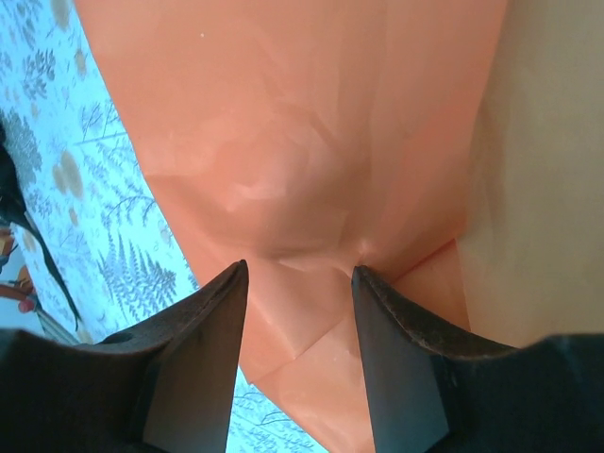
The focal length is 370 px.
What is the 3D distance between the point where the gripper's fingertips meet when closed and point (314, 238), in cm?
1.5

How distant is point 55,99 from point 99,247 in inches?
5.25

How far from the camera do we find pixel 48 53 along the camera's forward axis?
0.937 feet

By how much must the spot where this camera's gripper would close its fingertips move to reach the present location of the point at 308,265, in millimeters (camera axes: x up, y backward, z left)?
(2, -10, -4)

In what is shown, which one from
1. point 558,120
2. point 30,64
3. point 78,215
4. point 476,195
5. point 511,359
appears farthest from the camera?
point 78,215

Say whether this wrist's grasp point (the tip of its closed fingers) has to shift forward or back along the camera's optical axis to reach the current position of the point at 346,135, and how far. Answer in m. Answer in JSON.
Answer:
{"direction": "back", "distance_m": 0.019}

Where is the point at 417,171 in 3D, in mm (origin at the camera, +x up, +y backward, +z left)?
(18, -121, -37)

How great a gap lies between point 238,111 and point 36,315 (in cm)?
76.9

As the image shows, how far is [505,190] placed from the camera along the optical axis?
105 millimetres

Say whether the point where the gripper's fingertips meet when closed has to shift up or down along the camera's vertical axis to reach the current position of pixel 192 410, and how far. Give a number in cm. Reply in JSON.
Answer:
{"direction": "down", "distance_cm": 2.0}

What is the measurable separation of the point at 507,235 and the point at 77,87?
0.973ft

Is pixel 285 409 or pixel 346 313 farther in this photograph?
pixel 285 409

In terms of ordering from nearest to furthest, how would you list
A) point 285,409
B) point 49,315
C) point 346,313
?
point 346,313
point 285,409
point 49,315

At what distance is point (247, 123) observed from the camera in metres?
0.153

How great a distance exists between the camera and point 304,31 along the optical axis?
12.7 cm

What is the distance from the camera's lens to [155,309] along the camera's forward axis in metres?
0.306

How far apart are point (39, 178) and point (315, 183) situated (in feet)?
1.329

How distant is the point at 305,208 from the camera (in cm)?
14.7

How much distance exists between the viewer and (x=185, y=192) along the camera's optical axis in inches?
7.09

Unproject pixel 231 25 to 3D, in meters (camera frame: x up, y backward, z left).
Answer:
(0.078, -0.144, 0.028)

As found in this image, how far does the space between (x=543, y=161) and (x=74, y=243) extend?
0.435 meters

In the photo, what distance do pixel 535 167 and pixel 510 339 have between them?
0.056 meters

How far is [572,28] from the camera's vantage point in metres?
0.086

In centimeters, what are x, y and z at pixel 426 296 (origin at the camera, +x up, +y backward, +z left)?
(-2.6, -13.6, -4.5)

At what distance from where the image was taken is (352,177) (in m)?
0.135

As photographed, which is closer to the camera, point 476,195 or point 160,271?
point 476,195

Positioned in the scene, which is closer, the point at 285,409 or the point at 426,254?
the point at 426,254
